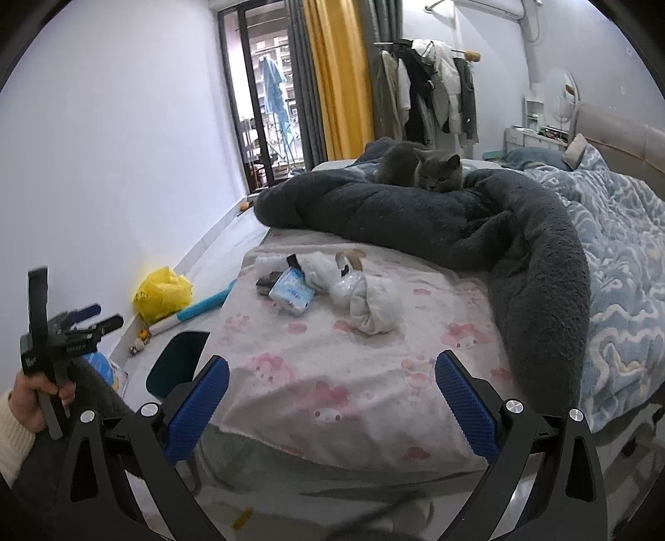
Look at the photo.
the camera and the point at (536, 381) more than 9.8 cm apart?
Yes.

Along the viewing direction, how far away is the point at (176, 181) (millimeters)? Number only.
1357

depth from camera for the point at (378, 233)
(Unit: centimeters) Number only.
50.3

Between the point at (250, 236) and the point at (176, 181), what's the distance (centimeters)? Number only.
67.7

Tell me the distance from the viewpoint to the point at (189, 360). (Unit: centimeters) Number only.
64.6

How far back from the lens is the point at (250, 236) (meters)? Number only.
1.750

